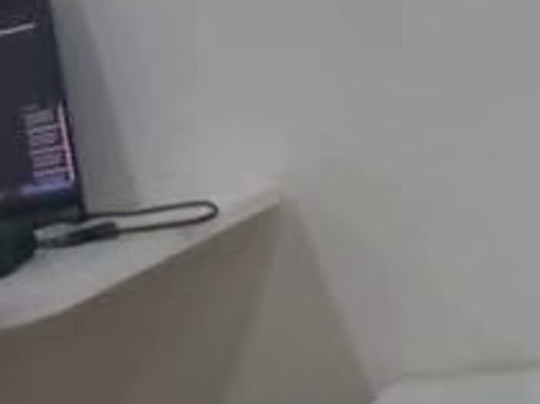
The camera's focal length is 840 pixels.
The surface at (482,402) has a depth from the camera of 69.0 centimetres.
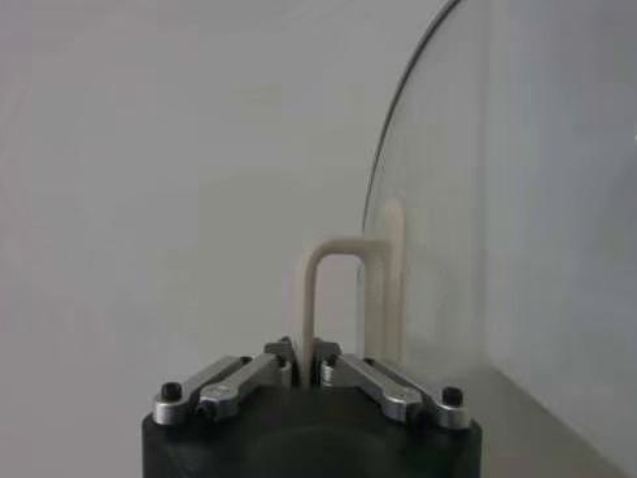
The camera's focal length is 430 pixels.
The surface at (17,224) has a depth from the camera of 55.0 centimetres.
